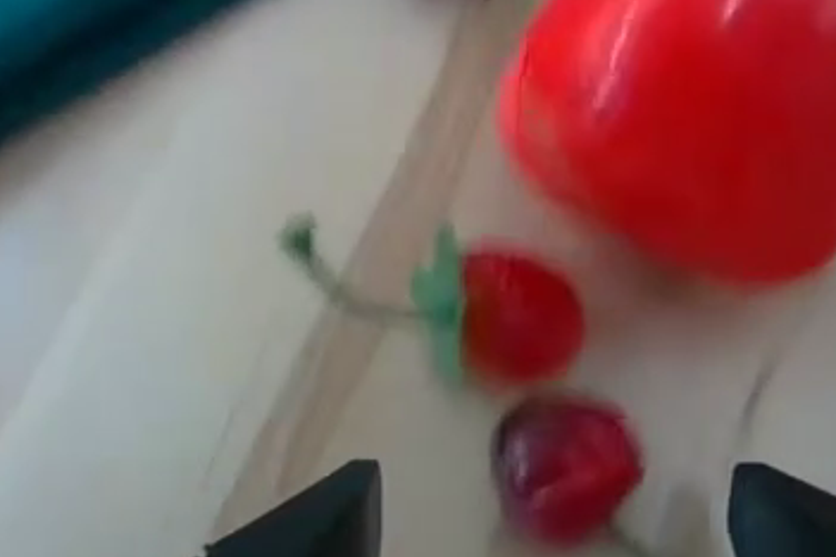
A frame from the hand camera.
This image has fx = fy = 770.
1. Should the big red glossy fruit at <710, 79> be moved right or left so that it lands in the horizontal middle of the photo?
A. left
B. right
A. left
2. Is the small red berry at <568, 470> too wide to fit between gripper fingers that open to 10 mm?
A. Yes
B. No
A. Yes
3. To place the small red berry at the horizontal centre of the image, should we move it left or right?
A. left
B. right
A. left
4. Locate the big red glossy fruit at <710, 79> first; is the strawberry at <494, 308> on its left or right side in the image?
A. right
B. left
B. left
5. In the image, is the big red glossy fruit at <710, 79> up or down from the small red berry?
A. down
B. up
B. up
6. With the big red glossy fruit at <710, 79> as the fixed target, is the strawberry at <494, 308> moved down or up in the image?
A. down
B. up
B. up
